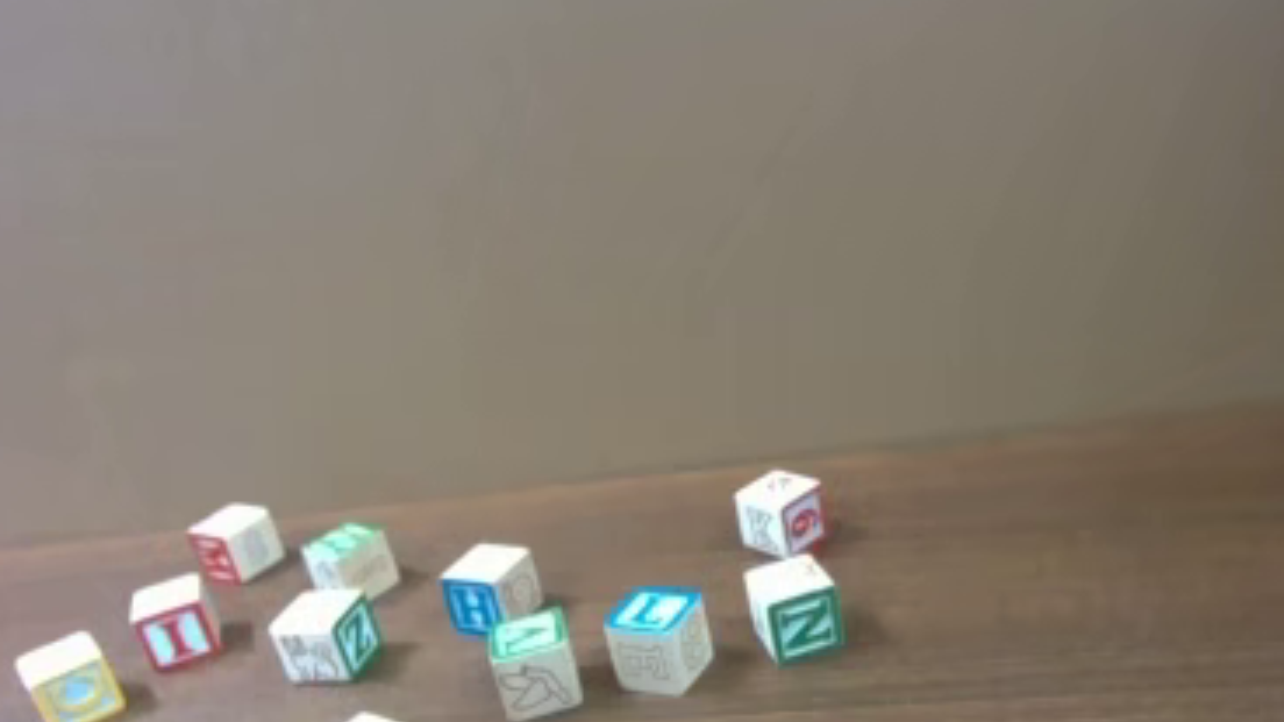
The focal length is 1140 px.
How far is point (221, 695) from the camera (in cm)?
49.6
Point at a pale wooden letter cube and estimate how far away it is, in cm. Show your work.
Location: (528, 643)
Edge pixels: (521, 619), (547, 713)
Size in pixels = sqrt((547 - 521)^2 + (713 - 619)^2) = 98 px
Real size ≈ 3.9 cm
Distance from the camera = focal length * real size / size in pixels = 1140 * 3.9 / 98 = 45.4 cm
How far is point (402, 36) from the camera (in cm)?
55.3
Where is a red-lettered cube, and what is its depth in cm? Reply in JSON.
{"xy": [172, 612], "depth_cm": 51.8}
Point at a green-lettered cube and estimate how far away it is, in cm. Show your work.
Location: (793, 591)
Edge pixels: (784, 564), (808, 658)
Size in pixels = sqrt((808 - 784)^2 + (658 - 564)^2) = 97 px
Real size ≈ 3.9 cm
Distance from the camera = focal length * real size / size in pixels = 1140 * 3.9 / 97 = 45.8 cm
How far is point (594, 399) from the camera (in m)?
0.636
